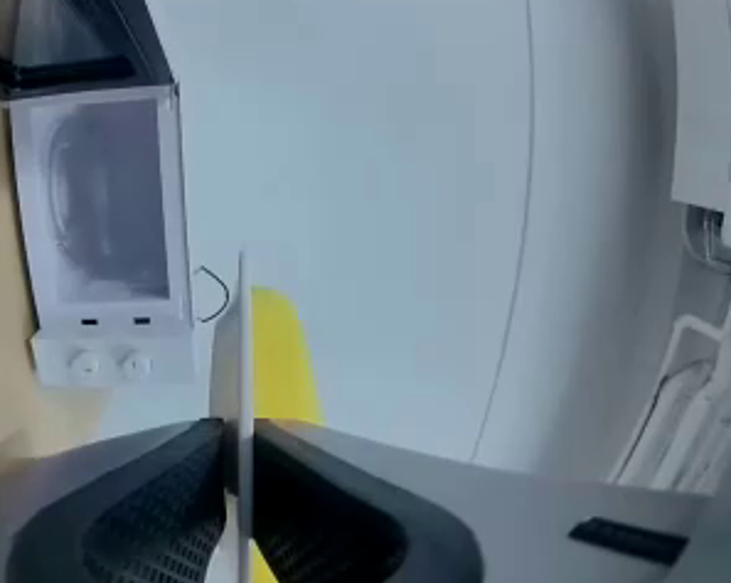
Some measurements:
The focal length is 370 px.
What distance is point (102, 377) from the camera at, in m? Answer: approximately 0.41 m
How far do you reckon point (552, 284) is from point (281, 264), in m? Answer: approximately 1.08 m
Point (572, 244) — depth, in m? Answer: approximately 1.49 m
please estimate depth for point (559, 109)
(Unit: m) Answer: approximately 1.25 m
At what distance from the camera does point (478, 202) appear, in m? Answer: approximately 1.24 m
Checking: how far is point (281, 264) from my camera right now, in m? Answer: approximately 1.05 m
